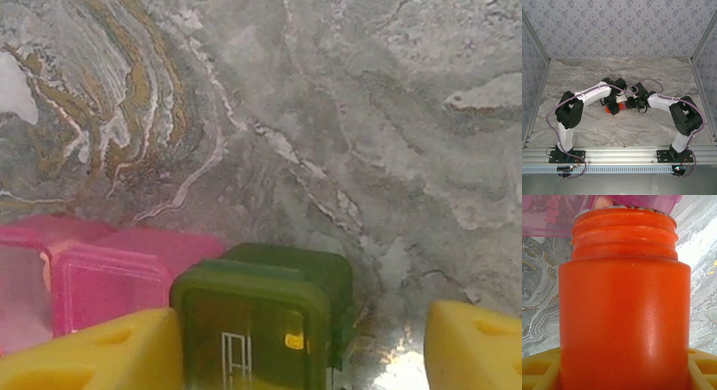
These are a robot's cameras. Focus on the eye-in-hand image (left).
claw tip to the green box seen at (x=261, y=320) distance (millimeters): 9
